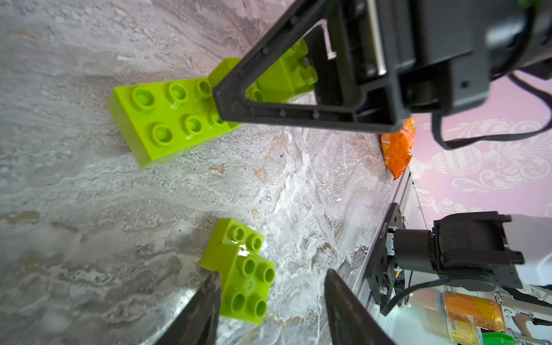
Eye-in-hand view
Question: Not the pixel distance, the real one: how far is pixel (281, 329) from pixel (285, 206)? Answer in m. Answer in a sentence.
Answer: That's roughly 0.099 m.

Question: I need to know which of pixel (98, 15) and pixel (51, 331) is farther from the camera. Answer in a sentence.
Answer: The more distant is pixel (98, 15).

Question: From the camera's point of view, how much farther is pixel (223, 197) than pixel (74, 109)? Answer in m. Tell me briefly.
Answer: About 0.050 m.

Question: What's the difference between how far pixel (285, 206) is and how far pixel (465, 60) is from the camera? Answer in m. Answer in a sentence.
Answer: The gap is 0.128 m.

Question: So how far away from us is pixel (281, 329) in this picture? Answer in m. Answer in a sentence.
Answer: The depth is 0.168 m.

